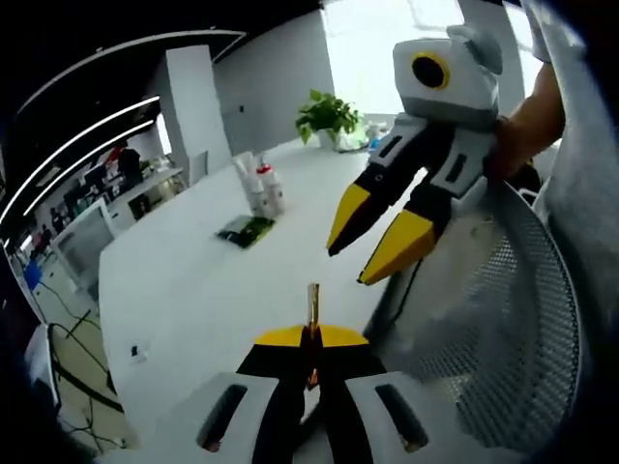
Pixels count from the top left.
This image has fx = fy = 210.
Input: which one is more distant the worktop at (193, 280) or the bottles at (261, 186)
Answer in a sentence.
Output: Of the pair the worktop at (193, 280) and the bottles at (261, 186), the one farther out is the bottles.
Input: How far apart, point to point, are pixel (186, 160) and the bottles at (261, 186), in cm? A rough figure will do. Answer in a sentence.
Output: The straight-line distance between pixel (186, 160) and the bottles at (261, 186) is 263 centimeters.
Input: Is pixel (186, 160) nearer the camera than pixel (273, 230), or is it the reverse? Answer in a sentence.
Output: Between pixel (186, 160) and pixel (273, 230), the lens is nearest to pixel (273, 230).
Input: Is the gap between the camera and pixel (354, 114) smaller than 50 centimeters?
Output: no
